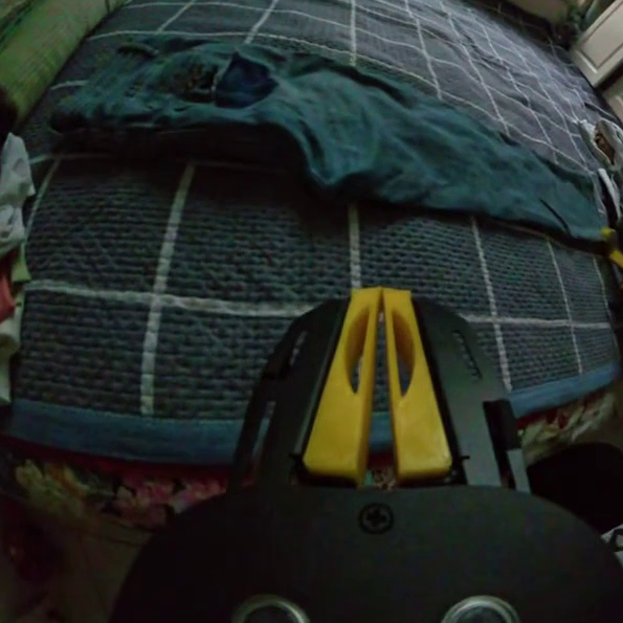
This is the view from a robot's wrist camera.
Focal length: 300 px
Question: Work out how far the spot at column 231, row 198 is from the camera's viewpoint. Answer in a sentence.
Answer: The spot at column 231, row 198 appears at a camera distance of 0.29 m.

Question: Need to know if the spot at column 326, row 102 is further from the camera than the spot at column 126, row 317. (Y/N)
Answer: Y.

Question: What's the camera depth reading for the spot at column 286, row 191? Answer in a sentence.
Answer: The camera sees the spot at column 286, row 191 at a depth of 0.31 m.

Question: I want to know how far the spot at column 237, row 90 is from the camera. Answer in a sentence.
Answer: The camera sees the spot at column 237, row 90 at a depth of 0.32 m.

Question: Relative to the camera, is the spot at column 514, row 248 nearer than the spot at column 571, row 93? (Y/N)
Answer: Y.

